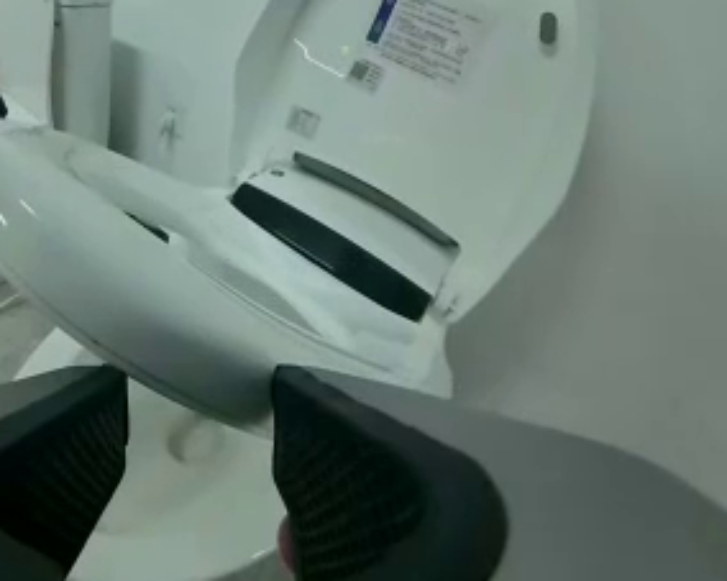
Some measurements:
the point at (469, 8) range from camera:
0.420 metres.
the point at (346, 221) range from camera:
0.534 metres.
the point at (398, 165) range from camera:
0.513 metres.
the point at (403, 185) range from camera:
0.519 metres.
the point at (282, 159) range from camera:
0.567 metres.
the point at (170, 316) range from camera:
0.099 metres.
